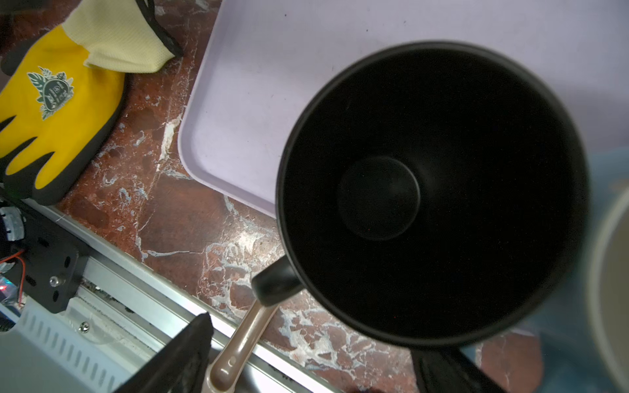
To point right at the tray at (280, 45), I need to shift 1.8 cm left and 11.0 cm up.
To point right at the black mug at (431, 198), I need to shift 8.0 cm right and 2.5 cm up.
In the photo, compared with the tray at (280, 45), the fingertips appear lower.
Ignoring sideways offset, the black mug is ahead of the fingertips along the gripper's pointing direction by 6.2 cm.
